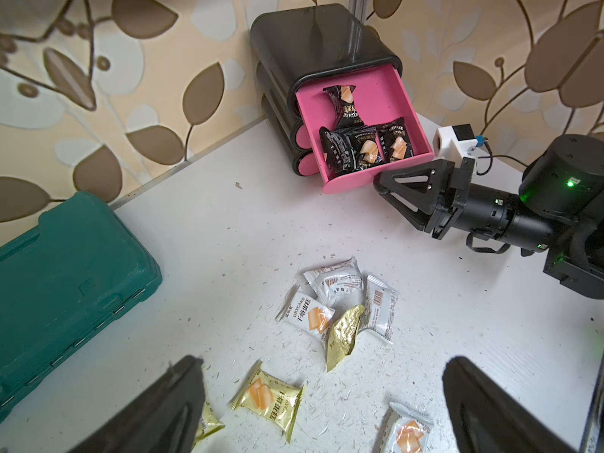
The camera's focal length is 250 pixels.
In 3D, how far are the fingertips from the yellow packet at x=265, y=395?
Answer: 9.9 in
How far apart are the fingertips and the black packet at x=340, y=91?
Answer: 14.1 in
How far does the hand need to go straight ahead to be even with the white packet at x=406, y=435?
Answer: 3.7 in
Test item: indicate whether the white packet at x=406, y=435 is located left or right of the gripper.
Answer: Right
